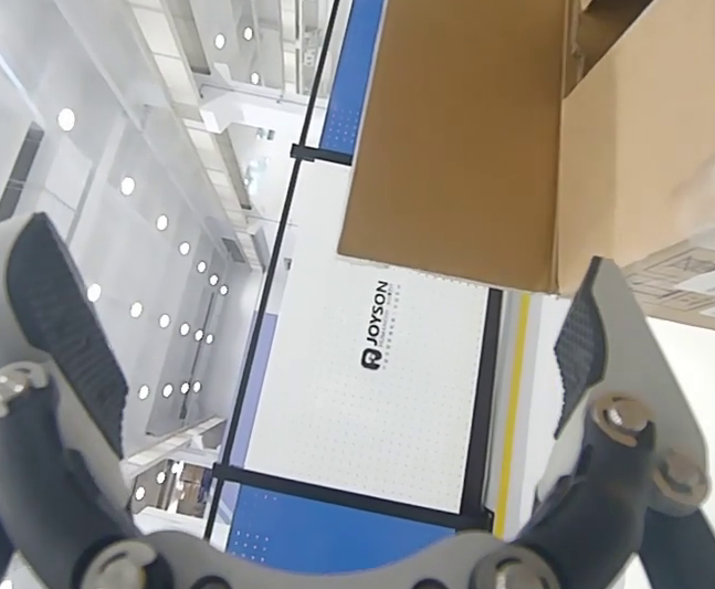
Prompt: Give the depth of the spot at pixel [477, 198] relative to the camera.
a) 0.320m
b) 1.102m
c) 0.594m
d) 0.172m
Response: a) 0.320m

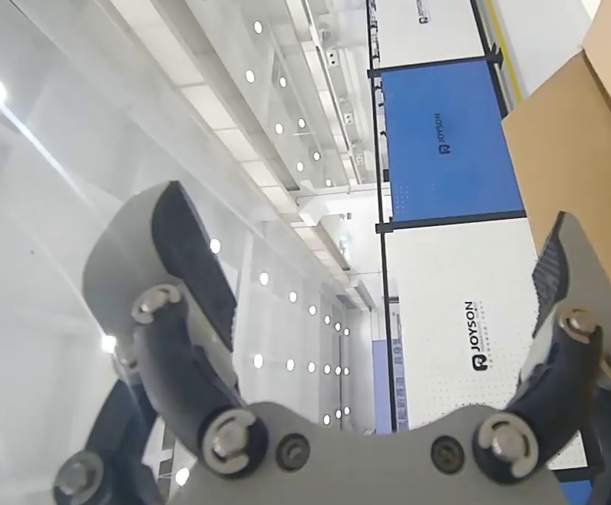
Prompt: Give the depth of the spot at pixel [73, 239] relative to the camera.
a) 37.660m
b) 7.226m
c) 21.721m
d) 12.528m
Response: b) 7.226m

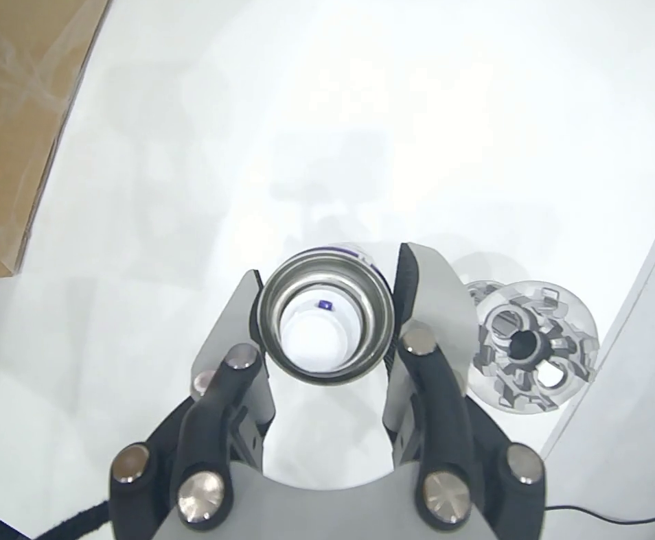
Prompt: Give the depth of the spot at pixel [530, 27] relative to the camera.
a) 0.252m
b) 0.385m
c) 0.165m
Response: c) 0.165m

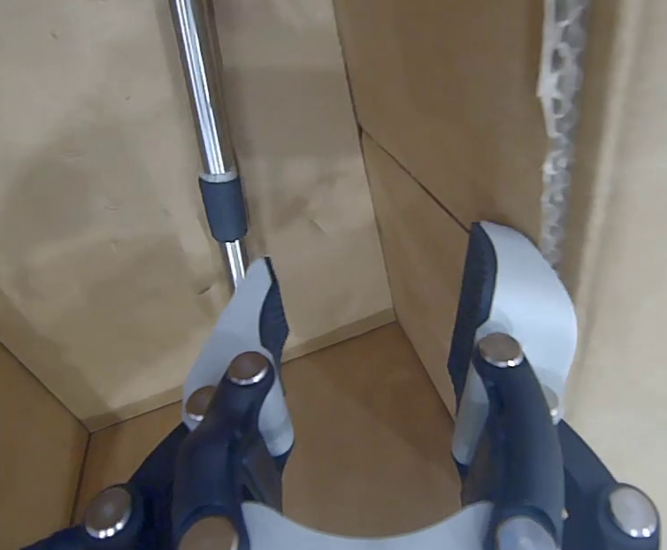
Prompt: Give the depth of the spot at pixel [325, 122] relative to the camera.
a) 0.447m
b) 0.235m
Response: b) 0.235m

